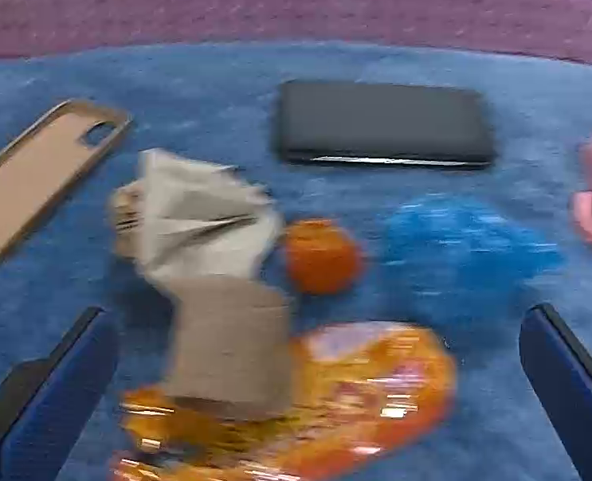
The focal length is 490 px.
| point [22, 104] camera range | 35.1cm. |
| point [160, 78] camera range | 37.4cm. |
| point [364, 318] camera range | 23.7cm. |
| point [410, 292] camera range | 22.6cm. |
